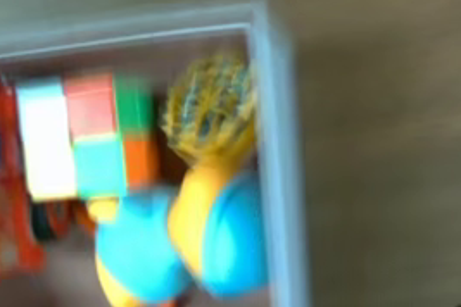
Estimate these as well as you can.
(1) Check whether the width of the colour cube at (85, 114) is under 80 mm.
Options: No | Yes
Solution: Yes
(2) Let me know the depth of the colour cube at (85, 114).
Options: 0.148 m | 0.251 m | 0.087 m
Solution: 0.251 m
